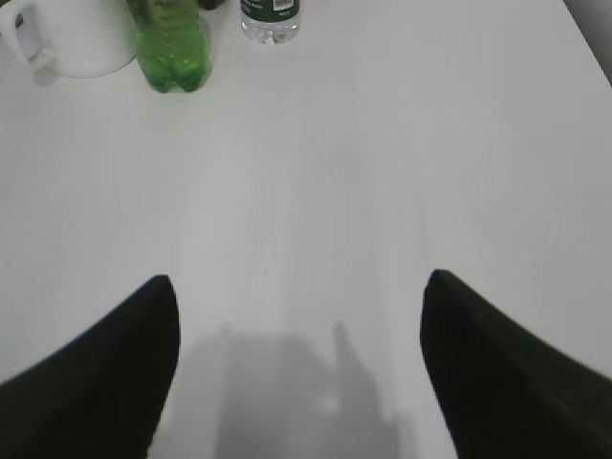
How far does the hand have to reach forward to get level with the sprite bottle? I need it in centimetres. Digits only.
28.8
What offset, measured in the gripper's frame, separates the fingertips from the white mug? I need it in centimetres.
left: 17.6 / up: 4.3 / forward: 30.0
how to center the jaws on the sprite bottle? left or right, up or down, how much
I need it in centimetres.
left: 9.5 / up: 3.7
